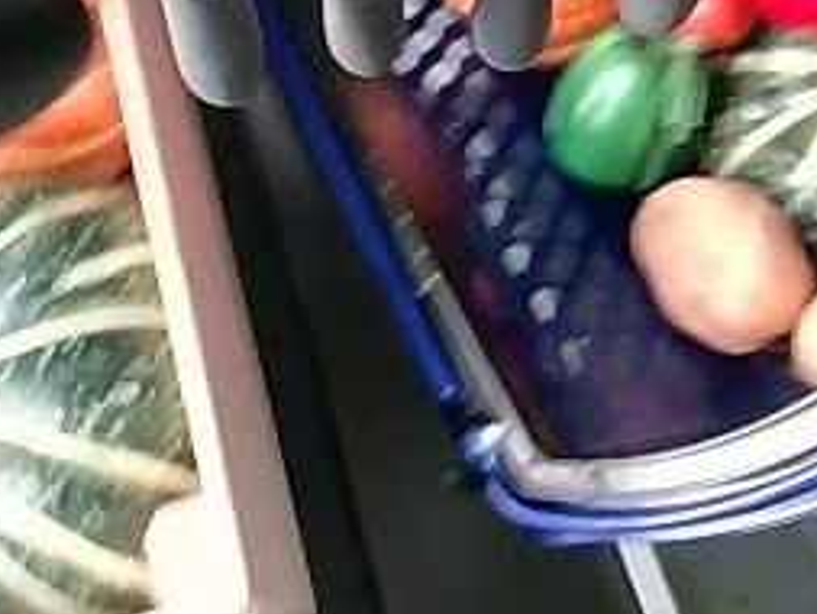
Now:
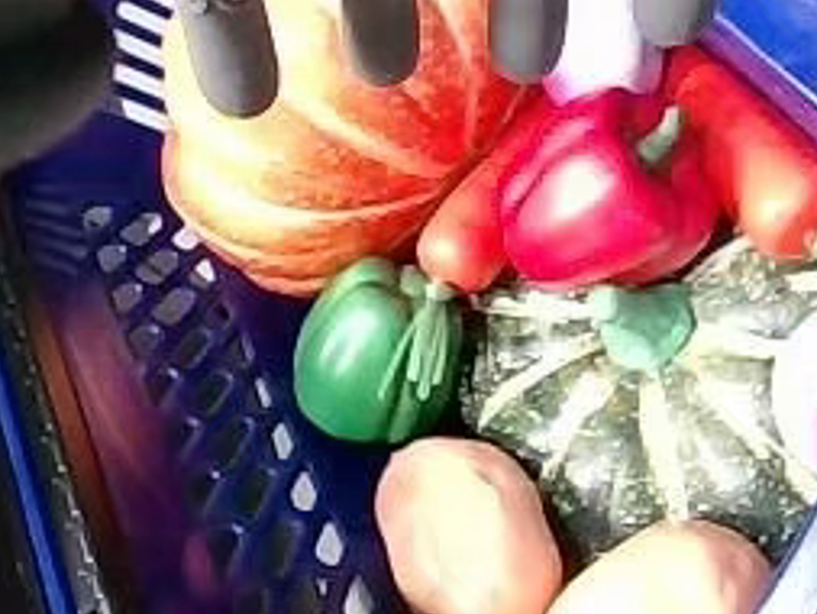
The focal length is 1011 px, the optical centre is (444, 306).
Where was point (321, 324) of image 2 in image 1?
[575, 86]
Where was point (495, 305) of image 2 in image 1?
[740, 63]
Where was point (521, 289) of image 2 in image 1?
[771, 40]
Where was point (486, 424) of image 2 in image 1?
[733, 170]
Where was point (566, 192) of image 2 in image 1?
out of view
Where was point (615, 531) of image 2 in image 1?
out of view
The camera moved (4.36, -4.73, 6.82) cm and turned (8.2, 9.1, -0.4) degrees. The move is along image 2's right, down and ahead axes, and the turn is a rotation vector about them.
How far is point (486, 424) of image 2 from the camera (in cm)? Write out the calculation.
Same point in image 1: (733, 170)
Lens distortion: small
Corrected for the turn = (733, 170) rotated by (-8.2, -9.1, 0.4) degrees = (564, 319)
Shift in y = 319 - 424 = -105 px
Pixels from centre = 319 - 306 = 13 px
Depth = (focal length * move down - pixels from centre * move ahead) / shift = (1011 * (-4.73) - 13 * 6.82) / (-105) = (-4782.03 - 88.66) / (-105) = -4870.69 / (-105) = 46.4 cm
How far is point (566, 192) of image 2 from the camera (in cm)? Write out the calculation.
Same point in image 1: out of view, so can't triangulate
Depth ~ 39.0 cm
